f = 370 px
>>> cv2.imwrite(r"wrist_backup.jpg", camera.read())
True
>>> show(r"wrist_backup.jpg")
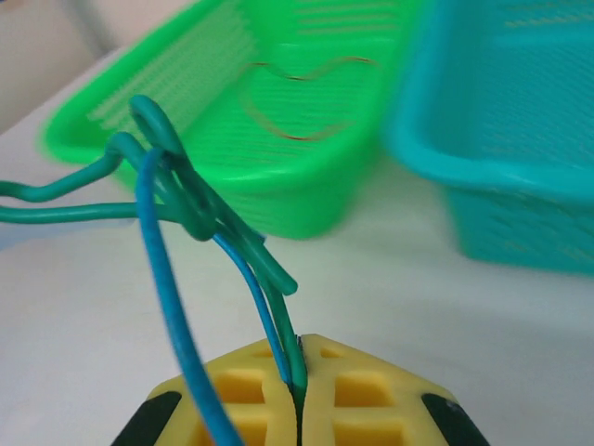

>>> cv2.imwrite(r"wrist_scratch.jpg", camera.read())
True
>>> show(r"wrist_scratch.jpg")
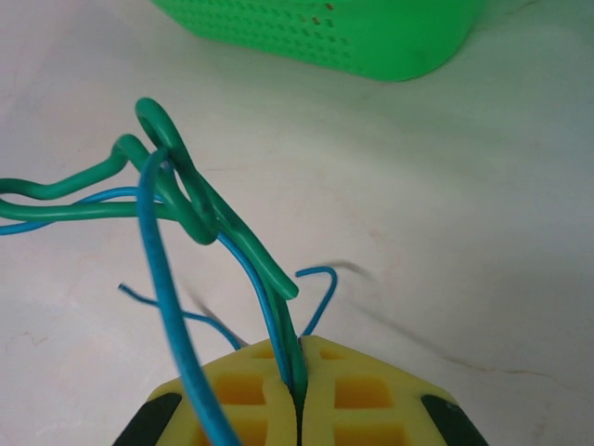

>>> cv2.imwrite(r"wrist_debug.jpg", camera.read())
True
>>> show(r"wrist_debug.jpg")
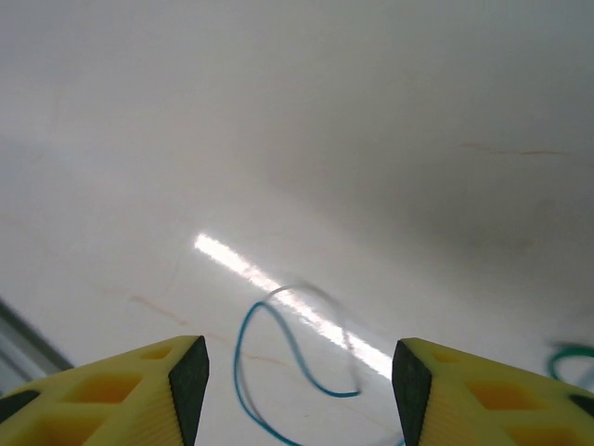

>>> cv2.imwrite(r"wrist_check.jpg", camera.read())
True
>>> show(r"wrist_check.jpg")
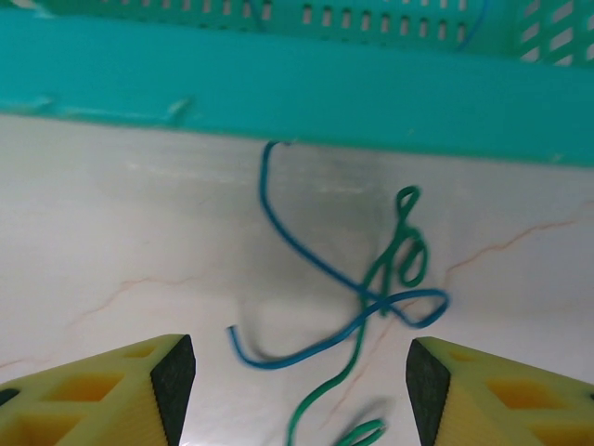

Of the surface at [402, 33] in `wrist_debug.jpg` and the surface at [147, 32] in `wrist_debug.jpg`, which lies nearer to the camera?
surface at [402, 33] in `wrist_debug.jpg`
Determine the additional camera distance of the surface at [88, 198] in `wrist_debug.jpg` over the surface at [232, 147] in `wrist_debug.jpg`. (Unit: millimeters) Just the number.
35
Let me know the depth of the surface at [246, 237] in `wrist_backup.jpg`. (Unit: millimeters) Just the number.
73
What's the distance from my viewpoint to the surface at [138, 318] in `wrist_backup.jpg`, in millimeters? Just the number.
261
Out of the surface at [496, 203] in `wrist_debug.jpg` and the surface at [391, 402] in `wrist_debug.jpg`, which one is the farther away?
surface at [391, 402] in `wrist_debug.jpg`
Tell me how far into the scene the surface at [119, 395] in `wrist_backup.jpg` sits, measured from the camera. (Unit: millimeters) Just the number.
226
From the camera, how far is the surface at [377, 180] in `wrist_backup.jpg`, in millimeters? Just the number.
292
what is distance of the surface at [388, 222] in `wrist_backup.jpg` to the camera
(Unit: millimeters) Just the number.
262
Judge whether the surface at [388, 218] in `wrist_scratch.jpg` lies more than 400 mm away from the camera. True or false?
False
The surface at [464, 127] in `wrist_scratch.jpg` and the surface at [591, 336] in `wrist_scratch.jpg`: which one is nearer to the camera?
surface at [591, 336] in `wrist_scratch.jpg`
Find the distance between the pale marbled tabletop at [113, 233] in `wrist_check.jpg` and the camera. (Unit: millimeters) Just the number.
154
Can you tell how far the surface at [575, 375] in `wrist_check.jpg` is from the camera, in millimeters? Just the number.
160
